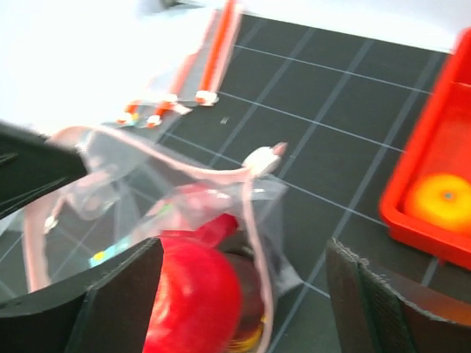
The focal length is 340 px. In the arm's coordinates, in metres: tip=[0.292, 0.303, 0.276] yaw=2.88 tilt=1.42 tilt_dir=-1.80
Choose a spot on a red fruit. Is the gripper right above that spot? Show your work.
Red fruit: at (197, 304)
Going straight down, the gripper lands at: (301, 345)
Offset right in the image ~ -0.028 m
Offset up in the image ~ -0.016 m (as if seen from straight overhead; perspective puts the point's pixel above the landing spot)
Image right, in the arm's axes = (cos(yaw), sin(yaw)) = (cos(2.88), sin(2.88)) = (-0.966, 0.259)
Image up, in the arm's axes = (-sin(yaw), cos(yaw)) = (-0.259, -0.966)
Move = offset right * image right + offset up * image up = -0.028 * (-0.966, 0.259) + (-0.016) * (-0.259, -0.966) = (0.031, 0.008) m
Goal = tip + move = (0.292, 0.303) + (0.031, 0.008) = (0.323, 0.311) m
Length of the move = sqrt(0.031**2 + 0.008**2) = 0.032 m
Lined up (within 0.02 m)? 0.032 >= 0.02, so no
